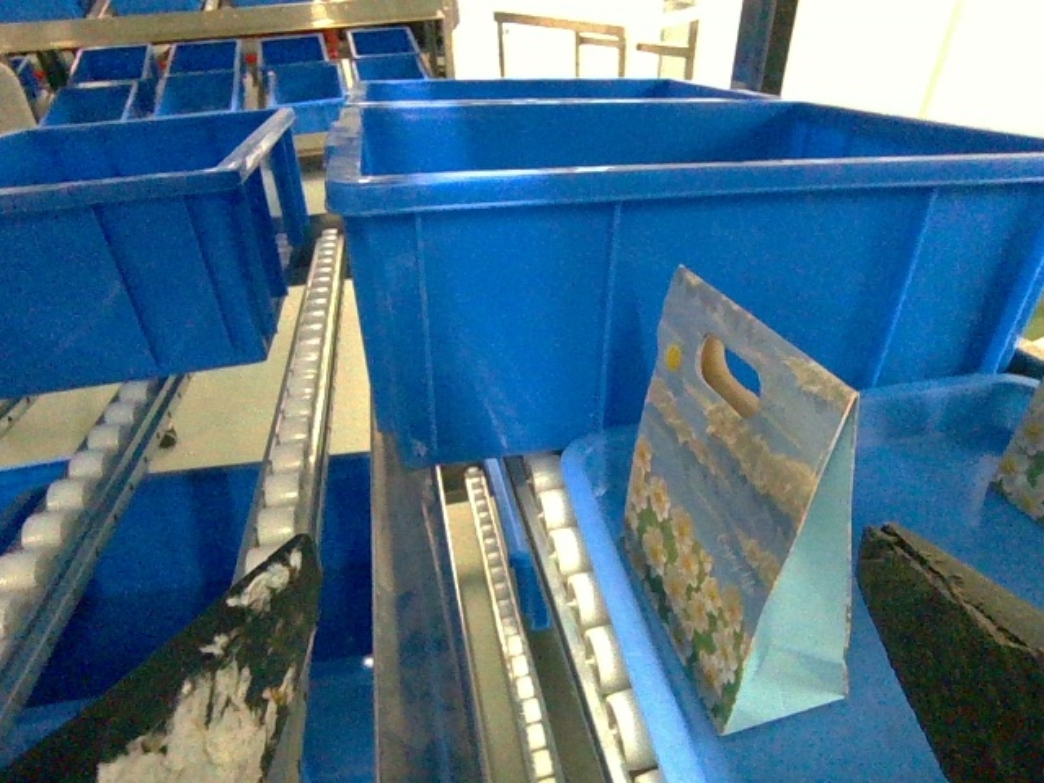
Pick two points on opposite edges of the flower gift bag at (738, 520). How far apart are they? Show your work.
Actual size ≈ 16.5 cm
Edges: (731, 731), (745, 312)
Size in pixels = √((745 - 731)² + (731 - 312)²) = 419 px
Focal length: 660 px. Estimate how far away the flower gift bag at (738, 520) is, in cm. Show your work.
Depth = focal length · actual size / size in pixels = 660 · 16.5 / 419 = 26.0 cm
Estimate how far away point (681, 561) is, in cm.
28.9
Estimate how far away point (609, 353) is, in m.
0.388
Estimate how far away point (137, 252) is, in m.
0.518
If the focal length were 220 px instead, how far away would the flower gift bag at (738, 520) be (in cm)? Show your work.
Depth = focal length · actual size / size in pixels = 220 · 16.5 / 419 = 8.7 cm
